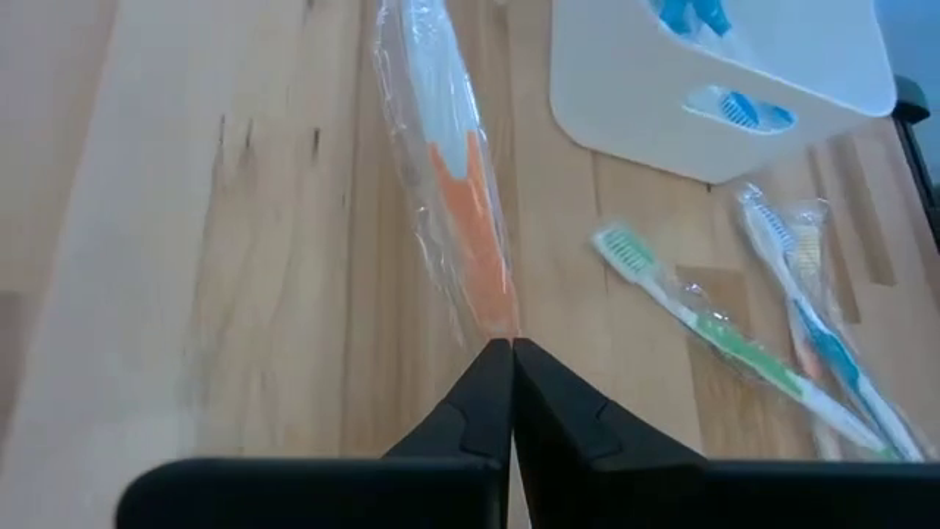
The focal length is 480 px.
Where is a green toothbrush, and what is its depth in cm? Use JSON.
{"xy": [622, 247], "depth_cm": 22.8}
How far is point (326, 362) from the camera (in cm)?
17.9
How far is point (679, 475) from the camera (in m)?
0.038
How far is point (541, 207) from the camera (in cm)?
23.1
